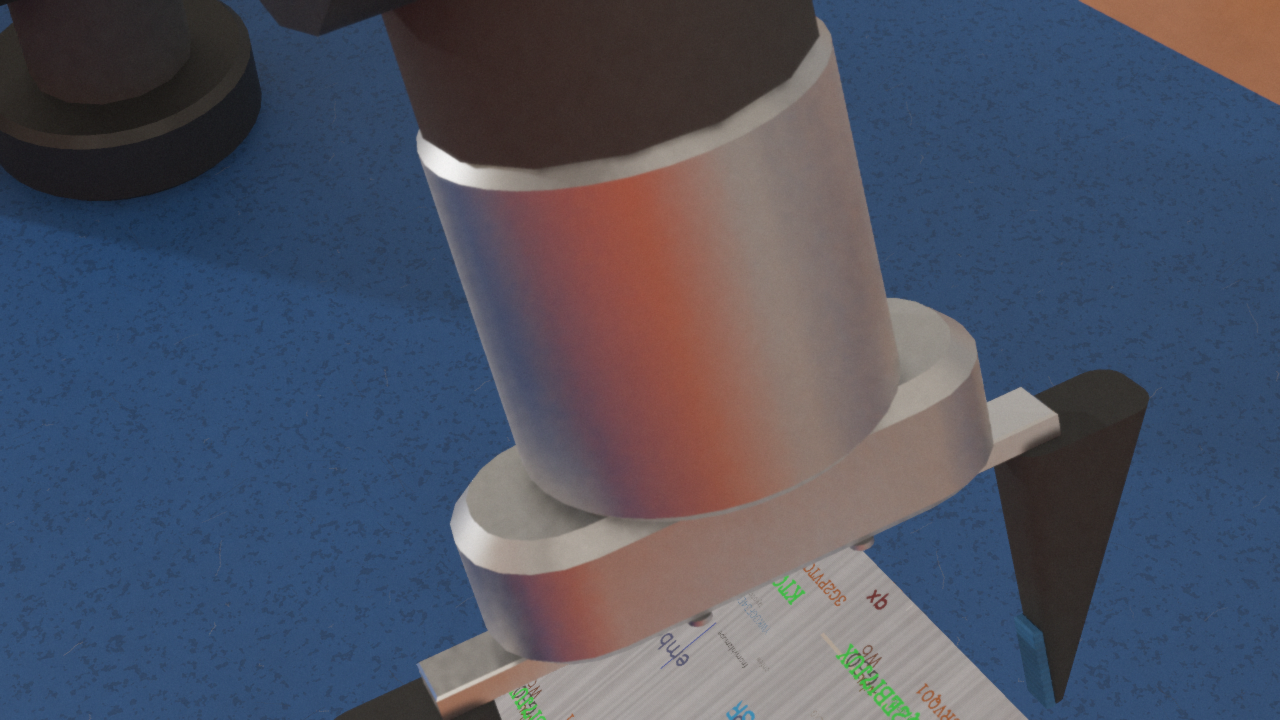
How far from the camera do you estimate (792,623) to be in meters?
0.434

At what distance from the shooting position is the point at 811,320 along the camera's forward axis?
324 millimetres

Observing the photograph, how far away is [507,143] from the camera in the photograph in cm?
30.5

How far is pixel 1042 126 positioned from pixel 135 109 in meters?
0.379

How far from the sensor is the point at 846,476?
356 millimetres

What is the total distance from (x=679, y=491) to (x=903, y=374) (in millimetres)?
54

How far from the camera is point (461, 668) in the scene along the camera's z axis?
366 mm

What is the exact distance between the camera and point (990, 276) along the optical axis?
775 mm

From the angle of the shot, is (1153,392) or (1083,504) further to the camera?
(1153,392)

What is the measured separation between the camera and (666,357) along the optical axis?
318 mm

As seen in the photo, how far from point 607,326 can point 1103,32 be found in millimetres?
622

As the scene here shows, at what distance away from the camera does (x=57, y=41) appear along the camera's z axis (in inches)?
31.36

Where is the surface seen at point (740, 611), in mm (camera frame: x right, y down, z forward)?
(23, 57, 446)

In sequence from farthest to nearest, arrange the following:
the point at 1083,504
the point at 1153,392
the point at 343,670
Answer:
the point at 1153,392 → the point at 343,670 → the point at 1083,504

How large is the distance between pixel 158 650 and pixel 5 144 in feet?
0.867

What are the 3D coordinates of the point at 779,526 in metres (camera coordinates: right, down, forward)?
(0.025, 0.030, 0.355)

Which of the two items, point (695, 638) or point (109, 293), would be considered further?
point (109, 293)

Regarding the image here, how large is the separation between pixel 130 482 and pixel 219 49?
0.216 meters

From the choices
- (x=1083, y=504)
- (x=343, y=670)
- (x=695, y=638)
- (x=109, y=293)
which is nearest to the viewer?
(x=1083, y=504)

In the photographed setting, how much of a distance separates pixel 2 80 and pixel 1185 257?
1.612 feet

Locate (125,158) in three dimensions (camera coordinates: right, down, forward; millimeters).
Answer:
(-210, -82, 809)

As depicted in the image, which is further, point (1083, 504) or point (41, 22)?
point (41, 22)

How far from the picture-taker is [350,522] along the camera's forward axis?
69.8cm
